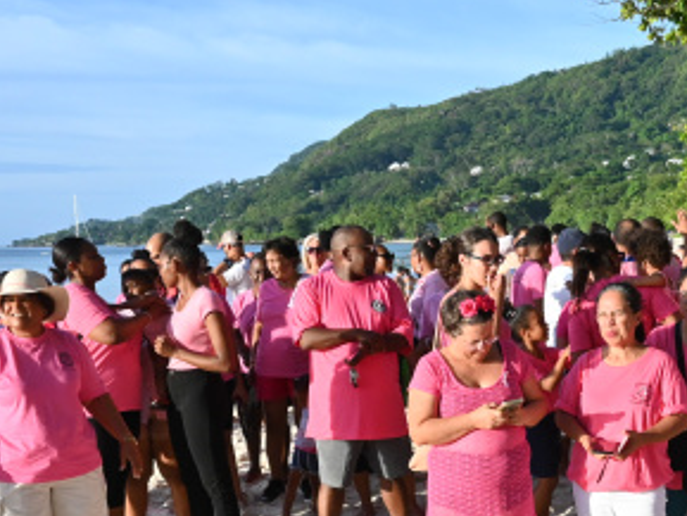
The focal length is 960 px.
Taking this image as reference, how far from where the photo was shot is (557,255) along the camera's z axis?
619cm

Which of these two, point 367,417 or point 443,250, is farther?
point 443,250

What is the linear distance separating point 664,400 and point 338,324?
2.06 m

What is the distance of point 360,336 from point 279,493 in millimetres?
2609

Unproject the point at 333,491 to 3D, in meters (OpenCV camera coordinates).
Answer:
(-0.05, 1.36, 5.53)

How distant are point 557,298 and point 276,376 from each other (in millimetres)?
2258

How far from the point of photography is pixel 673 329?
4439 millimetres

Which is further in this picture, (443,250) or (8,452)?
(443,250)

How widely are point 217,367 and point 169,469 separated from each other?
940 millimetres

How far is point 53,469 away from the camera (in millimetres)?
4522

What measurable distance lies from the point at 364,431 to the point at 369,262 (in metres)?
0.95

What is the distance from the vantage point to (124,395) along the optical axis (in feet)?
18.7

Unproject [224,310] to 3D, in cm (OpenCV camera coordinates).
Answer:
(-65, 31, 555)

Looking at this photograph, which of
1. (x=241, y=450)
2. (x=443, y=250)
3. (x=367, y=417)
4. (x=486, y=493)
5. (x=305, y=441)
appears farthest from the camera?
(x=241, y=450)

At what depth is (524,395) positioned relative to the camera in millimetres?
4135

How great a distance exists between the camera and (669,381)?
3987mm

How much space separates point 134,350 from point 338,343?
4.17 feet

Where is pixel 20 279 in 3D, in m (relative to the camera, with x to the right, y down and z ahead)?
(-1.45, 0.12, 4.67)

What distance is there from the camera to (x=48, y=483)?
454cm

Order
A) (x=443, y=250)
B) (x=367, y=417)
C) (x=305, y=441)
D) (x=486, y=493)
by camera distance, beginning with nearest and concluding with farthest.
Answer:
1. (x=486, y=493)
2. (x=367, y=417)
3. (x=305, y=441)
4. (x=443, y=250)

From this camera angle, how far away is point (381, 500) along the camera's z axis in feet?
23.4

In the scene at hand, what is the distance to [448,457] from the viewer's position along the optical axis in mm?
4066

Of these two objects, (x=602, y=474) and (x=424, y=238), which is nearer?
(x=602, y=474)
